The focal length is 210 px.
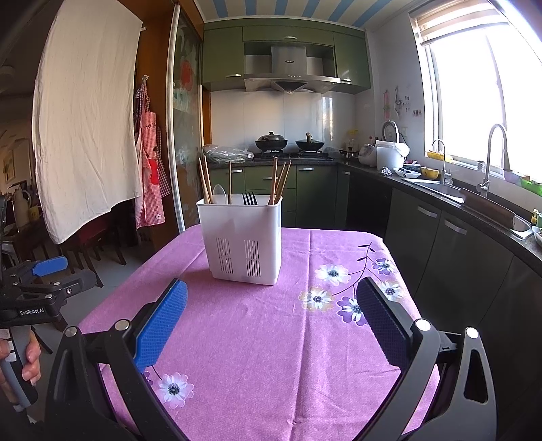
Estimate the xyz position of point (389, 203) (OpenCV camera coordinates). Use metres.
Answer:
(0.694, -0.118, 1.059)

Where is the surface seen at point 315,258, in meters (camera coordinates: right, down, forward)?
(0.105, 0.078, 0.460)

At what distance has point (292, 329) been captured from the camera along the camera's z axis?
0.280 metres

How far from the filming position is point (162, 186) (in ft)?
4.103

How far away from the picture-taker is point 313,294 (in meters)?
0.350

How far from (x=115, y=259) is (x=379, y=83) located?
331.7cm

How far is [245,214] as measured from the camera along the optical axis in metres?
0.327

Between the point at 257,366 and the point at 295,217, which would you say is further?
the point at 295,217

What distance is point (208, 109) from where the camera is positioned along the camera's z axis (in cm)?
198.8

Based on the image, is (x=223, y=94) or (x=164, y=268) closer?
(x=164, y=268)

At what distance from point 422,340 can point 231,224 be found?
0.314 m

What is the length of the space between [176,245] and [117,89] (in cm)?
118.2

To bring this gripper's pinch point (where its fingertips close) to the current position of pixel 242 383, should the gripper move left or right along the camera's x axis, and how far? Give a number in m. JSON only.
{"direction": "left", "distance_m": 0.033}

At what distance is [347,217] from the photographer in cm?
170.5

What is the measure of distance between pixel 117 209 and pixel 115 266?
0.589 m

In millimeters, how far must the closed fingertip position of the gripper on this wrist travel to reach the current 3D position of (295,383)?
172

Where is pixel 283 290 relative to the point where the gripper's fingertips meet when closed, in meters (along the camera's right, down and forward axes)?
(0.024, 0.085, 0.235)

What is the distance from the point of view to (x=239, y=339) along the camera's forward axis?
0.869 feet

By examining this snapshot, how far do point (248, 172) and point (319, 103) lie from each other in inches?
49.02

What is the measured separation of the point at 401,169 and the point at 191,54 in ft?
6.366

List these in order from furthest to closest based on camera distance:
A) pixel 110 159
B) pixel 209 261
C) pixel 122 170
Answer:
pixel 122 170 > pixel 110 159 > pixel 209 261

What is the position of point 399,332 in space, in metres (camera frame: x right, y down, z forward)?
(0.050, 0.041, 0.060)

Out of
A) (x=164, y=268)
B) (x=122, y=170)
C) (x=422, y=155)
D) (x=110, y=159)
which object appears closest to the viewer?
(x=164, y=268)

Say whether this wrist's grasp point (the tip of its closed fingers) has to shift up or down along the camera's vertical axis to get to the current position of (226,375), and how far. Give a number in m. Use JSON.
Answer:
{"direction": "down", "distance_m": 0.153}

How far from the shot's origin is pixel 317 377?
0.658 feet

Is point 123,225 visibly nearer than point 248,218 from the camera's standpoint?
No

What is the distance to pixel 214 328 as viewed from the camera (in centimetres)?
28.3
